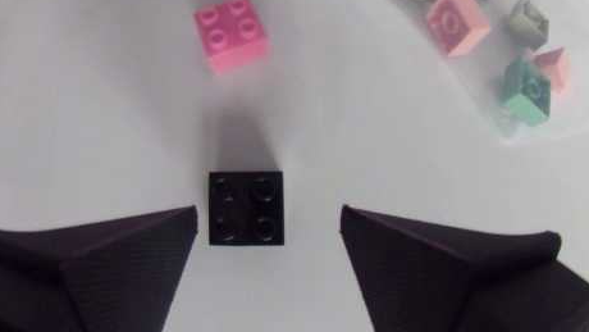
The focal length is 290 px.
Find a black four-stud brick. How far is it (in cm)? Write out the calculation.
Pixel: (247, 207)
Endpoints: (209, 208), (282, 208)
Apparent size = 282 − 209 = 73 px
Physical size ≈ 3.0 cm
Distance = focal length × physical size / apparent size = 290 × 3.0 / 73 = 11.9 cm
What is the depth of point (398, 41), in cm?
15.7
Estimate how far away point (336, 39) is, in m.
0.16
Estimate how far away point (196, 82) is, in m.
0.15
